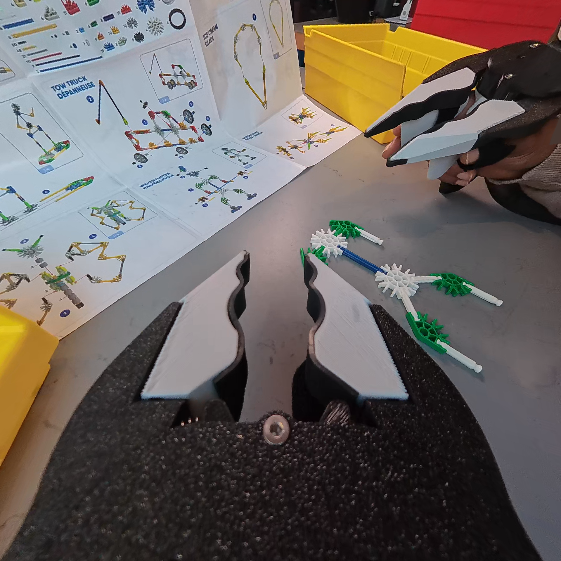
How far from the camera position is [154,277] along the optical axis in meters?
0.22

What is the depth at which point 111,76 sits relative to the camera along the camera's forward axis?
26.9cm

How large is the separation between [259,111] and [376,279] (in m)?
0.36

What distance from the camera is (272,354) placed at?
7.05 inches

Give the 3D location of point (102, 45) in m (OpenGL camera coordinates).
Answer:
(-0.186, 0.246, -0.246)

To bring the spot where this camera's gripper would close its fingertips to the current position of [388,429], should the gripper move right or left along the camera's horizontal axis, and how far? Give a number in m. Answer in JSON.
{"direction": "right", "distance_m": 0.026}

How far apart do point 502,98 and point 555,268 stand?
0.576 feet

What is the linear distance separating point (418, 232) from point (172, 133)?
36.2cm

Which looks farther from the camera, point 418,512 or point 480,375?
point 480,375

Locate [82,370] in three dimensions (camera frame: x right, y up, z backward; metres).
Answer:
(-0.139, -0.063, -0.166)

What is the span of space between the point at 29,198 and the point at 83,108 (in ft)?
0.40

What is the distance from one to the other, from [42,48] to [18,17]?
0.93 inches

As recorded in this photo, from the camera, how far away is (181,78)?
0.31m

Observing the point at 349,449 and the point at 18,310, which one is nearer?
the point at 349,449

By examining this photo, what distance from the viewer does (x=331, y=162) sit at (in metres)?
0.36

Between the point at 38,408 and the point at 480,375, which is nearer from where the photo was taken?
the point at 38,408

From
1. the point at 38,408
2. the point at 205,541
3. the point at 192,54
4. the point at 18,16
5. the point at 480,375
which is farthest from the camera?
the point at 192,54

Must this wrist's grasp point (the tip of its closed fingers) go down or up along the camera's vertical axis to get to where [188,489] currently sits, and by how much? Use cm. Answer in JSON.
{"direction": "down", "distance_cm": 5.3}

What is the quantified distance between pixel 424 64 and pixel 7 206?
2.323 feet

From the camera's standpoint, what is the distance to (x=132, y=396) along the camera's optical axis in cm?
6.2

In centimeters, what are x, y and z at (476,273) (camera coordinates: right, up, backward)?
(19.5, 0.7, -23.4)

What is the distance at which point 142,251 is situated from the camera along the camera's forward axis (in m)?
0.23

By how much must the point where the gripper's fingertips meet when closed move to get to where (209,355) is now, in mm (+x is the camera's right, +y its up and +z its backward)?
(-22, -38, 79)

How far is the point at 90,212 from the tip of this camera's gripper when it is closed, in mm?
244

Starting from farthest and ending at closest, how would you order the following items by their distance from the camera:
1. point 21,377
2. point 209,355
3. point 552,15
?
1. point 552,15
2. point 21,377
3. point 209,355

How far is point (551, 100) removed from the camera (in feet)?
0.60

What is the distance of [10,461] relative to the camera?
0.14 meters
